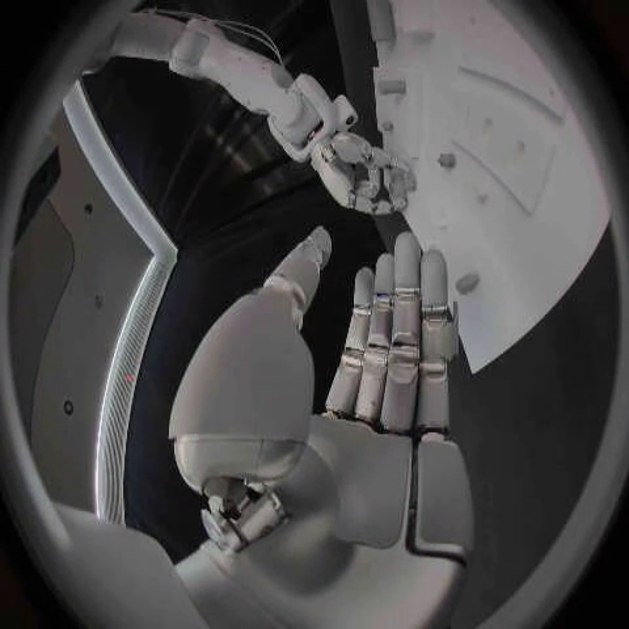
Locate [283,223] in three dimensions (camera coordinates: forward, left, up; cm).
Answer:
(115.5, 23.5, 50.2)

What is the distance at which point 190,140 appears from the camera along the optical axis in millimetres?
797

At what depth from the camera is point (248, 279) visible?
3.368ft

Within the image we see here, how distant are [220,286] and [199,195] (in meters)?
0.70

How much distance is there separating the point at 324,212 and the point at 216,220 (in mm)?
979

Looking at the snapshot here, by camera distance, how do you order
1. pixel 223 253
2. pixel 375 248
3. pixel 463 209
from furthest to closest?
pixel 223 253
pixel 375 248
pixel 463 209

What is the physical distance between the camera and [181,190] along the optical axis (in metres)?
1.05

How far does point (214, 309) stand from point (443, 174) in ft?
3.85

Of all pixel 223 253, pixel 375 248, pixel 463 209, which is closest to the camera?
pixel 463 209

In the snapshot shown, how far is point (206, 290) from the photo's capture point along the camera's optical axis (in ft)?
3.64

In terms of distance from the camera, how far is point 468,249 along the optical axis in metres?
0.16

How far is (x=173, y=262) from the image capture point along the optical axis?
134.3cm

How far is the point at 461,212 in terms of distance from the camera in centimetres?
15.2

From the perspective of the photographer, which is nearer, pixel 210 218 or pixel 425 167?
pixel 425 167

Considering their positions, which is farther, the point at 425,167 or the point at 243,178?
the point at 243,178

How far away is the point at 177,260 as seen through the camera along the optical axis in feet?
4.57

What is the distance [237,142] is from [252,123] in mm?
147

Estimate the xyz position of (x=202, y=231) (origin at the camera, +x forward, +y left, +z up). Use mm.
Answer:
(1395, 1075, 624)

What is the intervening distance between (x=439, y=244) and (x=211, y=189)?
153.2cm

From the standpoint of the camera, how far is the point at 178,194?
42.06 inches

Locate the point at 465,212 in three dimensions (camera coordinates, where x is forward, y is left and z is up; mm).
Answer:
(145, -162, 90)

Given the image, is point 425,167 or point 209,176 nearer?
point 425,167

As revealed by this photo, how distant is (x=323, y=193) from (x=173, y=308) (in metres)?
1.37
